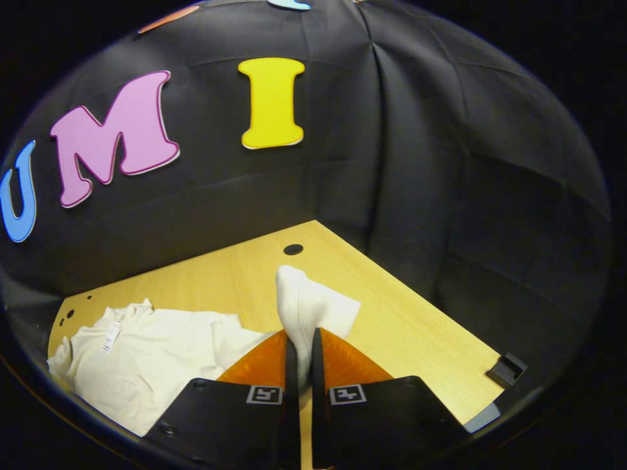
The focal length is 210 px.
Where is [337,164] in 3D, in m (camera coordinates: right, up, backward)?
(0.078, 0.254, -0.627)

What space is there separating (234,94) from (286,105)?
0.139 metres

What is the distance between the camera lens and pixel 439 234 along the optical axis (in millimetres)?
573

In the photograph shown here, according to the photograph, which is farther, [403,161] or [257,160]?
[403,161]

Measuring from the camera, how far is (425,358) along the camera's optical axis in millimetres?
228

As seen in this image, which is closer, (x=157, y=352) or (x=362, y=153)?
(x=157, y=352)

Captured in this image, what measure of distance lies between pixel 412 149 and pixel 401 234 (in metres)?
0.320

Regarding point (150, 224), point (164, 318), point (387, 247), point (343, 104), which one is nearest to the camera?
point (164, 318)

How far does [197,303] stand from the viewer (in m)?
0.392

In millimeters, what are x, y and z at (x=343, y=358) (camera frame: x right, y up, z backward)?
(17, -74, -92)

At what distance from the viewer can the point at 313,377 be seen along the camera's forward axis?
0.240 ft

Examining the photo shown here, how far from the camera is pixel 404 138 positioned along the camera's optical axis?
52.9cm

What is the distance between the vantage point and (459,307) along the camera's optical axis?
0.544 m

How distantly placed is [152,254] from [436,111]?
0.962 meters

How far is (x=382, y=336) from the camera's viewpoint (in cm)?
28.5

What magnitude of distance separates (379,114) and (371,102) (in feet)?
0.174

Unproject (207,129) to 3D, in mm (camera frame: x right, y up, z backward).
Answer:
(-243, 284, -385)

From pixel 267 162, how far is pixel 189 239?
335mm

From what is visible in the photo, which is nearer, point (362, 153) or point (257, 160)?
point (257, 160)

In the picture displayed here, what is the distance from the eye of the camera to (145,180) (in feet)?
1.202

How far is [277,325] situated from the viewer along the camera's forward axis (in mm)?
333

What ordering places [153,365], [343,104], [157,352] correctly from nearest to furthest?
[153,365], [157,352], [343,104]

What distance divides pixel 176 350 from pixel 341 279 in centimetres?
36.9
